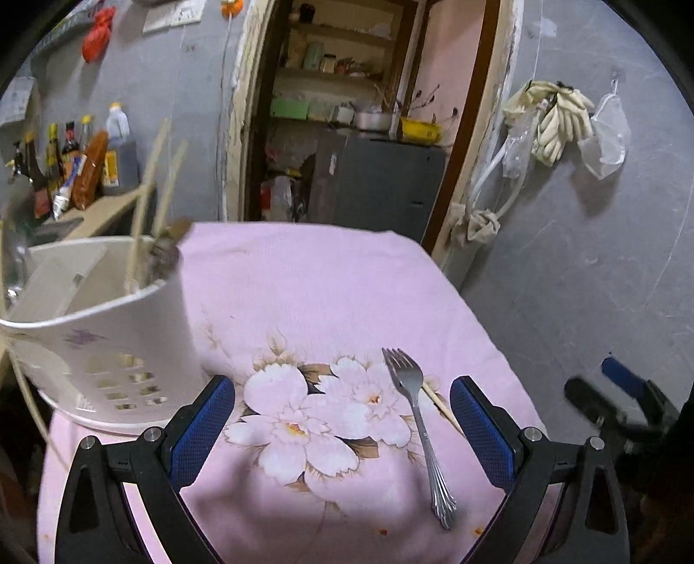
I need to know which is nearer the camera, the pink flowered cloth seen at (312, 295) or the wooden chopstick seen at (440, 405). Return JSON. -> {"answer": "wooden chopstick"}
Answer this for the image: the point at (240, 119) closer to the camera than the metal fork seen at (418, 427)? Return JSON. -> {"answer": false}
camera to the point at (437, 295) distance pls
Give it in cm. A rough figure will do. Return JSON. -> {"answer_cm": 36}
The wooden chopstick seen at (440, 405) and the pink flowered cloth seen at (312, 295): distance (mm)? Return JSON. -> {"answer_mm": 180}
